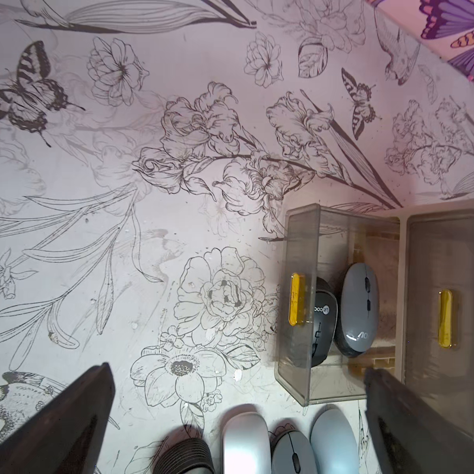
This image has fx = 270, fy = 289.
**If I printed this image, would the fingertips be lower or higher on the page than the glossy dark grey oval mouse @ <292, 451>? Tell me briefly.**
In the image, the fingertips appear higher than the glossy dark grey oval mouse @ <292, 451>.

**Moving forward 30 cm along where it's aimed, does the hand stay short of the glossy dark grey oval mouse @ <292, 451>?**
No.

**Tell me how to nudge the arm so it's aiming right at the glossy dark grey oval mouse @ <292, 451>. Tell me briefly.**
6.1 cm right and 25.9 cm down.

